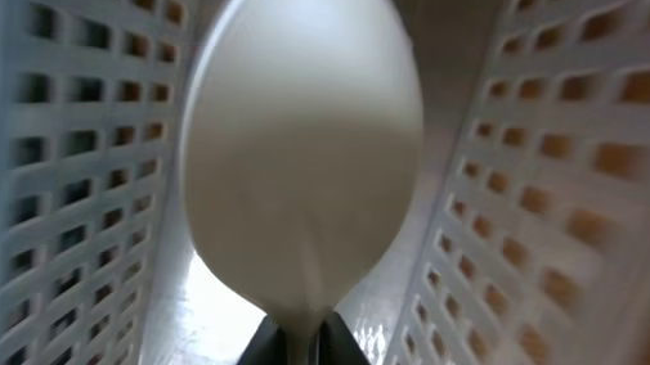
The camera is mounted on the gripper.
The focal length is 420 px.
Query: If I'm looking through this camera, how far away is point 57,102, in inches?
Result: Maybe 3.6 in.
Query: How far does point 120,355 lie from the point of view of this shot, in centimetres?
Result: 16.0 cm from the camera.
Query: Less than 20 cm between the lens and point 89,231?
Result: Yes
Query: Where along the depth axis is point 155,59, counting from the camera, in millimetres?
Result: It's 135 mm away.
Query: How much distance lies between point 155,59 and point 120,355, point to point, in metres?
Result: It comes to 0.116 m.
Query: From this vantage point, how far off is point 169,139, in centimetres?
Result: 15.6 cm from the camera.
